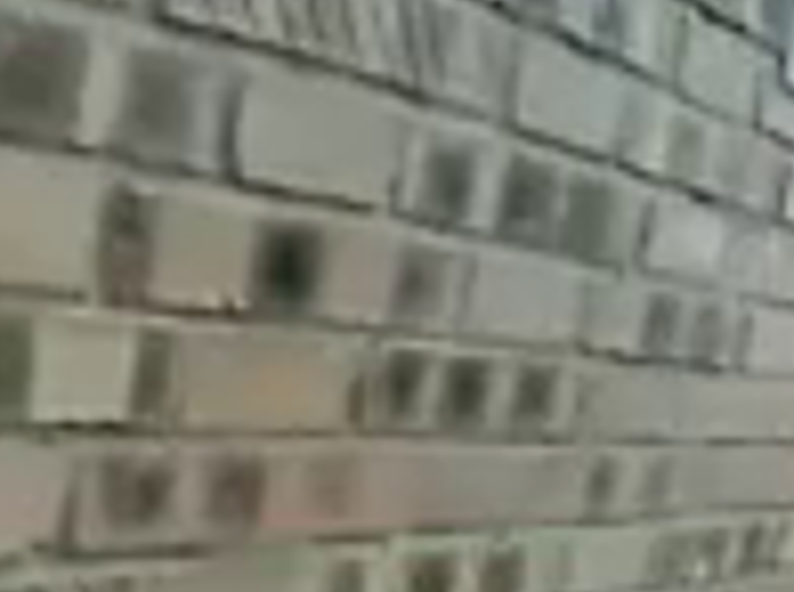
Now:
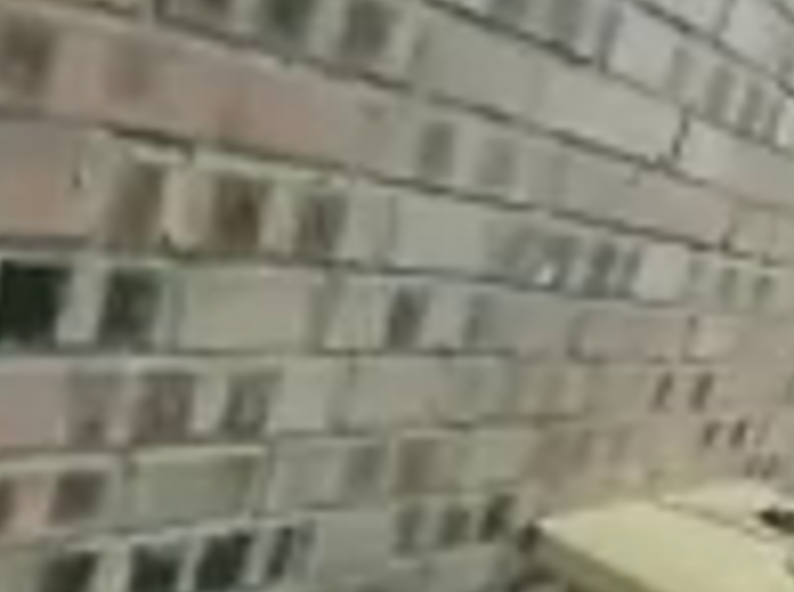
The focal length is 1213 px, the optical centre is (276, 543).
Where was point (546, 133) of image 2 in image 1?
[697, 443]
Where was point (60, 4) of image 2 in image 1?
[269, 439]
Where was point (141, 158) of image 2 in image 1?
[344, 559]
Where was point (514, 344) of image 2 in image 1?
out of view
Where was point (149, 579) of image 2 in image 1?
out of view
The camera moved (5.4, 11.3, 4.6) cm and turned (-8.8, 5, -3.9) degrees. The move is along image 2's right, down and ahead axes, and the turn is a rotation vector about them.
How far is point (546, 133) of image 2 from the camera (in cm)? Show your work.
Same point in image 1: (697, 443)
Lens distortion: too large to triangulate
Depth by eye ≈ 89.2 cm
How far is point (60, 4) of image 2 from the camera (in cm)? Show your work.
Same point in image 1: (269, 439)
Lens distortion: too large to triangulate
Depth by eye ≈ 55.2 cm
